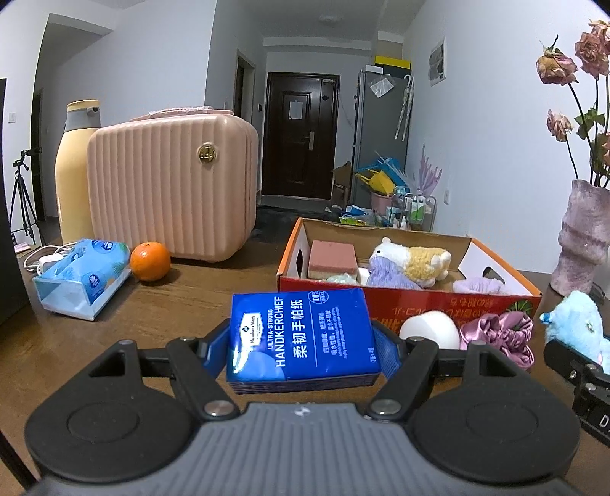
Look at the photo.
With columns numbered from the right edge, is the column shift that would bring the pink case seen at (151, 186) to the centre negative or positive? Negative.
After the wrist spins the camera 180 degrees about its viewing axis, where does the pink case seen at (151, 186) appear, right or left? Right.
